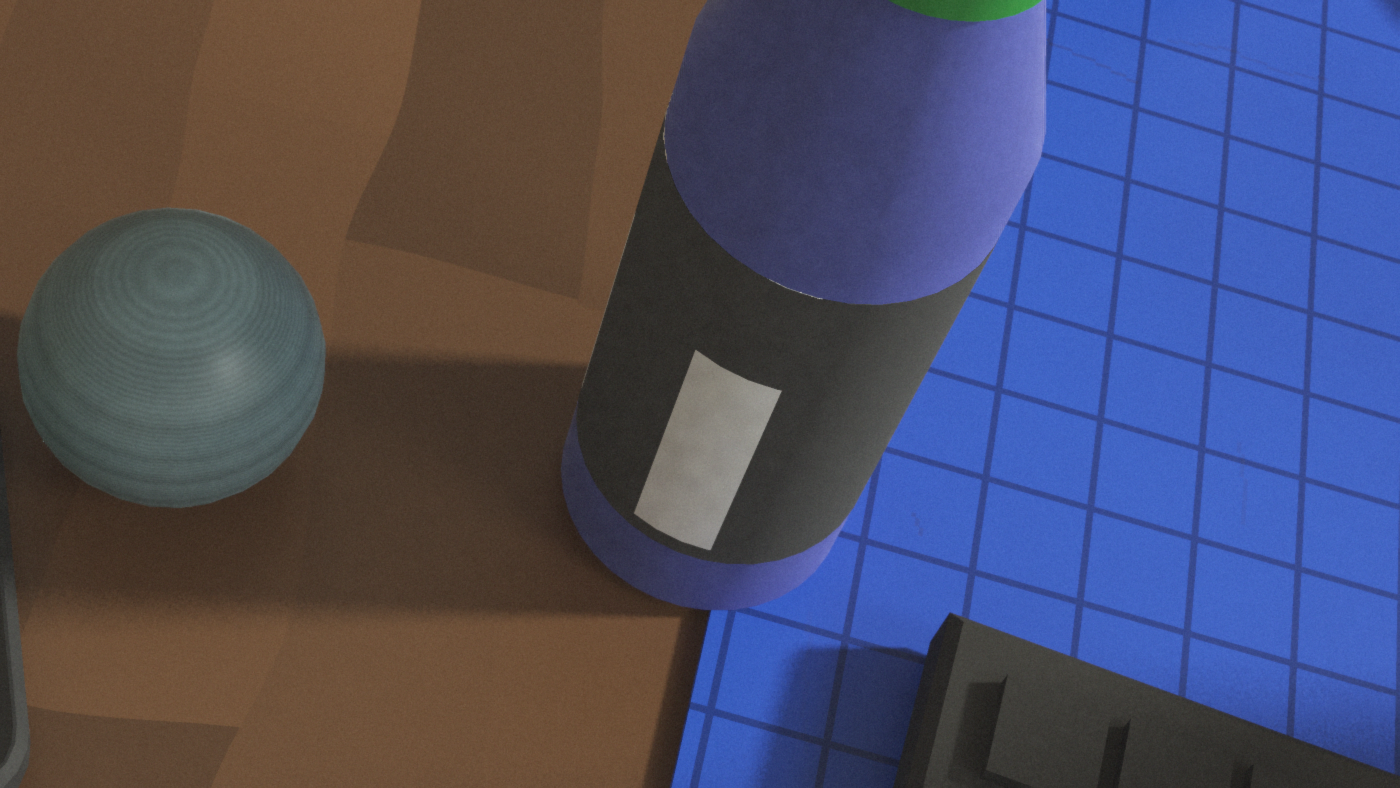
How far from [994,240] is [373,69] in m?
0.147

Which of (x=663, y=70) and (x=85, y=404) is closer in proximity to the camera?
(x=85, y=404)

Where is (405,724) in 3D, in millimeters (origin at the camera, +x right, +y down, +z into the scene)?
(-42, 47, 317)

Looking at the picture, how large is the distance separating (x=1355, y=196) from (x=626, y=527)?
0.168 meters

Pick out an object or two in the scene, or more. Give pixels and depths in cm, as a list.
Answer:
- ball (171, 357): 29.5 cm

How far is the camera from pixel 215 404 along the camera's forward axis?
0.298m

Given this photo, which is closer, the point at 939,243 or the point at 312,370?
the point at 939,243

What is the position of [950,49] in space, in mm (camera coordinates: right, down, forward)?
(27, -38, 241)

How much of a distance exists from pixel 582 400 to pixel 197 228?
6.1cm

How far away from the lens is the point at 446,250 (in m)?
0.363

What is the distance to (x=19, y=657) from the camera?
0.993ft

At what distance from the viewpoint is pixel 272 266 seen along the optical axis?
30.9 centimetres

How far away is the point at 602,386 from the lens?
312 millimetres

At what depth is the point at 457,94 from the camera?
15.01 inches

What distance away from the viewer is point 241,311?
0.985 feet

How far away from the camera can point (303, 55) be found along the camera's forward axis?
0.379 m

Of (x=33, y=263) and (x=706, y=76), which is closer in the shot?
(x=706, y=76)
